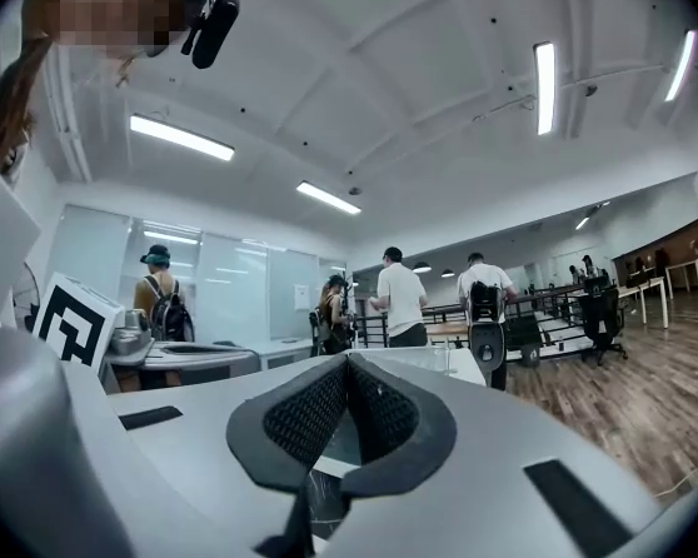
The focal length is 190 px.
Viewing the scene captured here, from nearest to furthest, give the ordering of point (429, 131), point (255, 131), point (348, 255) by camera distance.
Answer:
point (255, 131) < point (429, 131) < point (348, 255)

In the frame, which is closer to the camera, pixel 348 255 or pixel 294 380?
pixel 294 380

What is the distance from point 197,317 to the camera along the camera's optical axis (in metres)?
2.21

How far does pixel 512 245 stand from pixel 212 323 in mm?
5604

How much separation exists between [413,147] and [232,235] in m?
3.39

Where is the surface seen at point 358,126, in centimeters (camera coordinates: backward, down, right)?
(-232.8, -227.4, 14.5)

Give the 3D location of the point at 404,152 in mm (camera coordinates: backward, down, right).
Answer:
(-2799, -2194, 978)

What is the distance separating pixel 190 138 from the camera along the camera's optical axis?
1.32m

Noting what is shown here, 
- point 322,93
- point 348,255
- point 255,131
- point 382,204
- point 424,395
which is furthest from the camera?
point 348,255

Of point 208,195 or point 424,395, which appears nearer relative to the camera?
point 424,395

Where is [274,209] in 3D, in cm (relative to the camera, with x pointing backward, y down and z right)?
(-336.7, -133.4, -144.9)

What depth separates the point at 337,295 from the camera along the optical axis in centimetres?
223.1

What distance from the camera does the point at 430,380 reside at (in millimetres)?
77

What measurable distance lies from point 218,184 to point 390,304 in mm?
3398

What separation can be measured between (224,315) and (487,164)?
5.01 m

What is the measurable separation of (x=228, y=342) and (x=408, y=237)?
3.58 m

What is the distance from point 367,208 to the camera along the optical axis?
13.379 ft

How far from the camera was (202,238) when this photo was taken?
242.1 cm

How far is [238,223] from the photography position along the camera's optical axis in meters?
2.85

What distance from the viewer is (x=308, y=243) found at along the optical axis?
377.5 cm

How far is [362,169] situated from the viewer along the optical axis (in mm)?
3237

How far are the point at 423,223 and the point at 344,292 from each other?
2069 millimetres

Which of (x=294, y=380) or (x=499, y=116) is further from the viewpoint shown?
(x=499, y=116)
